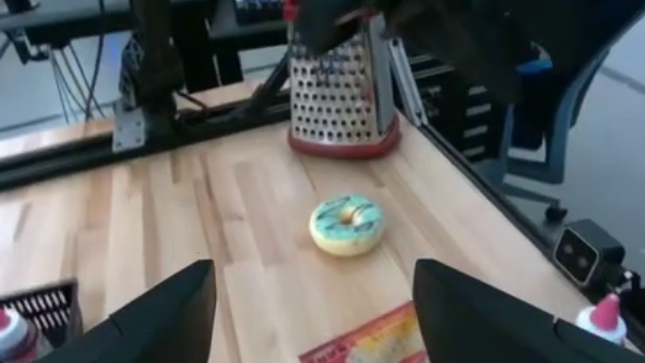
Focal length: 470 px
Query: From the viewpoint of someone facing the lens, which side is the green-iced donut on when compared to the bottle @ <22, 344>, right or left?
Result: left
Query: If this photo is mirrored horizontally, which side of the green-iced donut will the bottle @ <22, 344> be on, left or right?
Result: right
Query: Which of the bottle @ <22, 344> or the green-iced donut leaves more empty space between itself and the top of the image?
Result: the bottle
